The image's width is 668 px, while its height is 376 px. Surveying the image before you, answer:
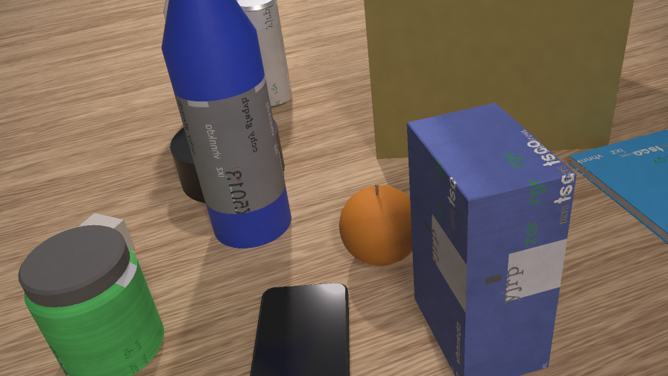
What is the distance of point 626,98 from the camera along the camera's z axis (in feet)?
2.29

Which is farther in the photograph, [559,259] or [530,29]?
[530,29]

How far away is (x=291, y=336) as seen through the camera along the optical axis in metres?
0.44

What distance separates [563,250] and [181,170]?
39.3 centimetres

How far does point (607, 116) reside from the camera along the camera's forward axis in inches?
23.50

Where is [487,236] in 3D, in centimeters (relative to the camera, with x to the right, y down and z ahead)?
(8.3, 2.6, 32.4)

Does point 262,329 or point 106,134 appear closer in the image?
point 262,329

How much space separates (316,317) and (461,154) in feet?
0.61

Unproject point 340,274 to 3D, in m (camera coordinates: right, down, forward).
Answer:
(0.005, 0.073, 0.504)

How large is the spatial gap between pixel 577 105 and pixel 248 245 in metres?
0.35

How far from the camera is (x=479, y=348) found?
1.230ft

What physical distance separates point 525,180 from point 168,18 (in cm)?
29.0

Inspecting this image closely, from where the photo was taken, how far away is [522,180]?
1.034 ft

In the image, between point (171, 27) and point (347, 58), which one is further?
point (347, 58)

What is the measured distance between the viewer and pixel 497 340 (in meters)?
0.38

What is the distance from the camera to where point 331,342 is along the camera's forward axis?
0.43 meters

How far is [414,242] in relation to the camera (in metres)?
0.43
